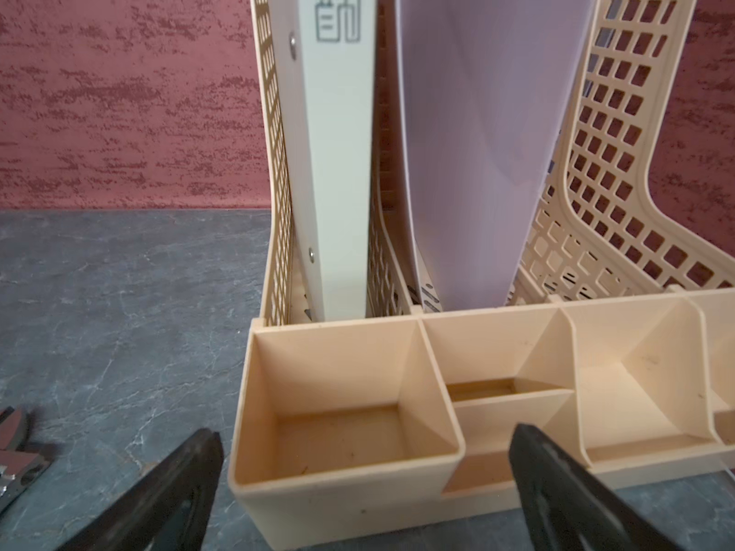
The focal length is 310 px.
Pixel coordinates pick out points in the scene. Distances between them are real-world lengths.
Pixel [349, 355] and pixel [544, 413] are 10.9 cm apart.
The distance of pixel [688, 255] from pixel [347, 374] is about 28.2 cm.
The z-distance from the camera to pixel [347, 374] is 17.1 cm.
The camera sees pixel [688, 255] at a depth of 24.7 cm.
From the lens, pixel [544, 413] is about 16.9 cm away.
Between pixel [559, 532] and pixel [503, 241], the one lying at greater depth is pixel [503, 241].
Pixel [17, 472] has a depth from the camera of 17.1 cm.
